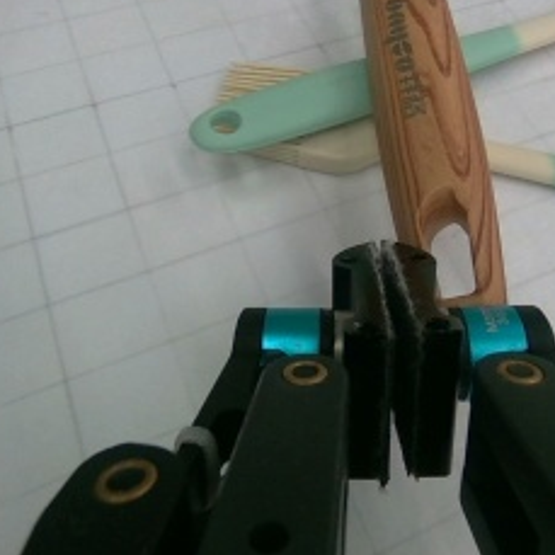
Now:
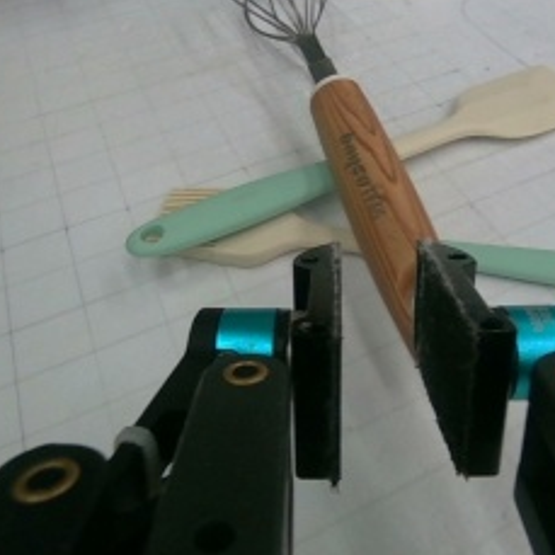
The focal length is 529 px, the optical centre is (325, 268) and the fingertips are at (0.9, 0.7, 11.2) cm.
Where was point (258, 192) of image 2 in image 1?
[344, 81]
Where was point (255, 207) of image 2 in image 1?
[346, 100]
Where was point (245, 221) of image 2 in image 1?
[338, 117]
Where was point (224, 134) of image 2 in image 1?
out of view
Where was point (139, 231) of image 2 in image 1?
[207, 116]
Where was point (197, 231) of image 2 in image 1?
[280, 124]
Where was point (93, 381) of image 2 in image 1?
[150, 310]
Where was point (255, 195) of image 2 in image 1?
[342, 83]
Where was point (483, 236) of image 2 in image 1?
out of view
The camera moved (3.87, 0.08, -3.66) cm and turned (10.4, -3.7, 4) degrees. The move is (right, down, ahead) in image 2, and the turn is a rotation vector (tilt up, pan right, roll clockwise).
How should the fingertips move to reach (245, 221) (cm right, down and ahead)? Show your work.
In image 1: (338, 117)
Lens distortion: small
With the camera's turn undone = (338, 117) rotated by (-10.4, 3.7, -4) degrees = (364, 215)
Disparity in x = 364 - 245 = 119 px
Pixels from centre = 364 - 325 = 39 px
Depth = (focal length * move right - pixels from centre * move ahead) / disparity = (529 * 3.87 - 39 * (-3.66)) / 119 = (2047.23 - (-142.74)) / 119 = 2189.97 / 119 = 18.4 cm
Right of the camera = (x - centre x) * depth / focal length = (245 - 325) * 18.4 / 529 = -2.8 cm
Down from the camera = (y - centre y) * depth / focal length = (221 - 268) * 18.4 / 529 = -1.6 cm
Offset = (right, down, depth) - fingertips = (-2.8, -1.6, 18.4) - (0.9, 0.7, 11.2) = (-3.7, -2.3, 7.2) cm
Between the fingers? no
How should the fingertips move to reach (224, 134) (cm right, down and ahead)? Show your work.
In image 1: out of view, so can't triangulate
Estimated depth: about 23.0 cm
Right of the camera = (x - centre x) * depth / focal length = (224 - 325) * 23.0 / 529 = -4.4 cm
Down from the camera = (y - centre y) * depth / focal length = (134 - 268) * 23.0 / 529 = -5.8 cm
Offset = (right, down, depth) - fingertips = (-4.4, -5.8, 23.0) - (0.9, 0.7, 11.2) = (-5.3, -6.5, 11.8) cm
Between the fingers? no
